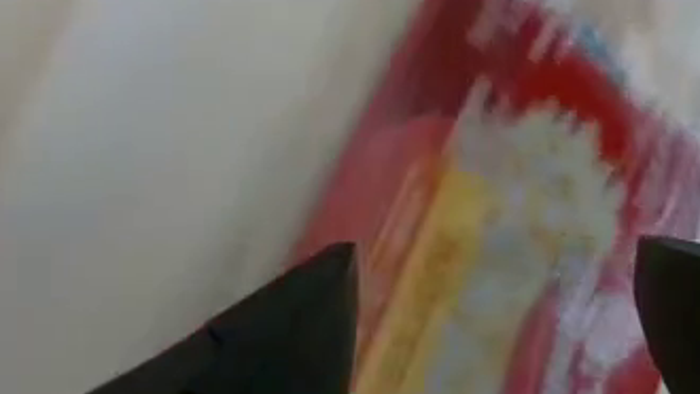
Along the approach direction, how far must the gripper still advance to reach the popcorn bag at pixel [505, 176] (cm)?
7 centimetres

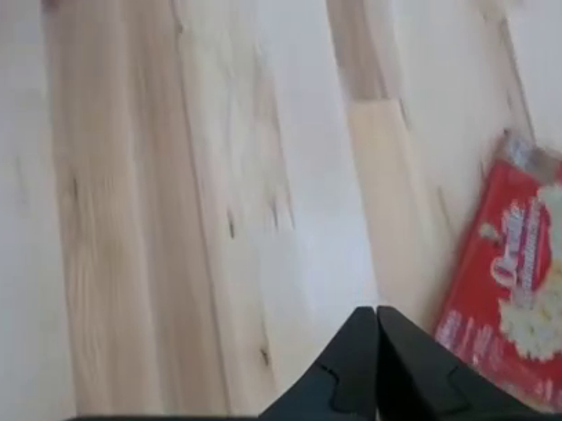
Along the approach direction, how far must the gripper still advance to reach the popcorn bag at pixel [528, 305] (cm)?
15 centimetres

